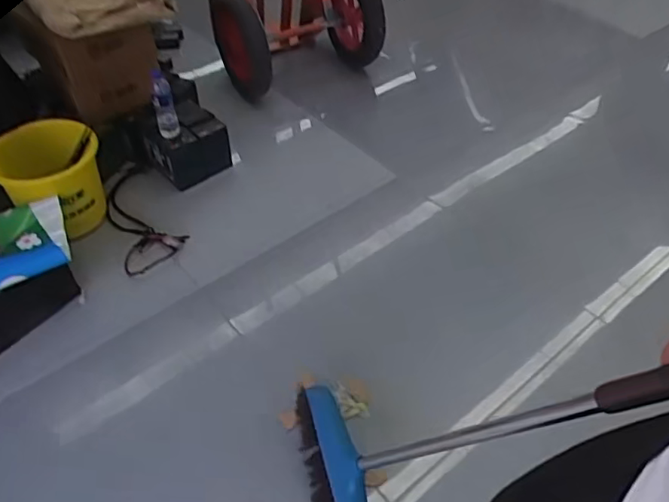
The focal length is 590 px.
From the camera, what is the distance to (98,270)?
1.632m

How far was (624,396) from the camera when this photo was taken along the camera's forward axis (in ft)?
1.994

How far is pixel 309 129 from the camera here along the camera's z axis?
215.7cm

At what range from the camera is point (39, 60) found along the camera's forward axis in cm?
189.8

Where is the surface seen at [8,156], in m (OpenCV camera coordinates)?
(-0.844, -0.245, 1.531)

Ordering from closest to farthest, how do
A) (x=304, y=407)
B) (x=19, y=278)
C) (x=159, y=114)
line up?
(x=304, y=407) < (x=19, y=278) < (x=159, y=114)

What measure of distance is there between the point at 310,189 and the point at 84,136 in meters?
0.709

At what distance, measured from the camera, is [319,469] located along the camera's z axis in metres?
1.263

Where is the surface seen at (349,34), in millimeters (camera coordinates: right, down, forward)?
(61, -855, 2331)

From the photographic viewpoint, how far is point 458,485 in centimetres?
131.5

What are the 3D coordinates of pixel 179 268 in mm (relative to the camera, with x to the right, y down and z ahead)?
(-446, 51, 1703)

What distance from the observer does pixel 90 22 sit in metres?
1.593

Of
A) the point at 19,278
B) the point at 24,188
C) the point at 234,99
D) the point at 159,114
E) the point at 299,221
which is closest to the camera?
the point at 19,278

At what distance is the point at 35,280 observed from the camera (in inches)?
58.84

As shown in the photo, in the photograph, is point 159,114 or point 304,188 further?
point 304,188

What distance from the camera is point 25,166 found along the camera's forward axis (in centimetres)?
156.3

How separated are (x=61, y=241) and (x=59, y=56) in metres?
0.593

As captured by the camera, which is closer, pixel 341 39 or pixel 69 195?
pixel 69 195

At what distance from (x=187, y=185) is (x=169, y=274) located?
0.359m

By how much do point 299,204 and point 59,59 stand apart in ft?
2.744

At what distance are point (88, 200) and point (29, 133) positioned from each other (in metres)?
0.261

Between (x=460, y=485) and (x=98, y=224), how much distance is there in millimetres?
1229

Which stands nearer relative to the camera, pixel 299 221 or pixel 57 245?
pixel 57 245
